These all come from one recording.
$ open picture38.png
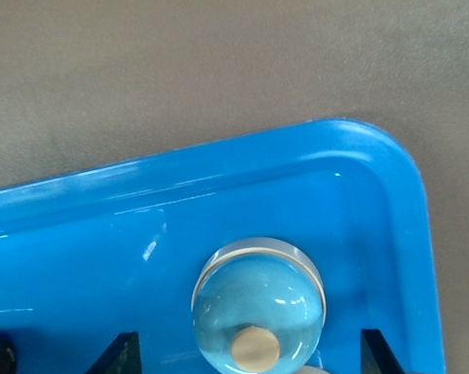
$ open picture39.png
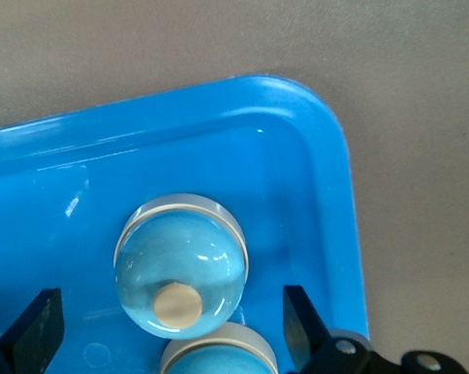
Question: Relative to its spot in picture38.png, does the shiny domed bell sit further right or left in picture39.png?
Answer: left

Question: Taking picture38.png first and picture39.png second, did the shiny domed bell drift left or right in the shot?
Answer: left

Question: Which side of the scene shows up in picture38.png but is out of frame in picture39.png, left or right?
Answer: left

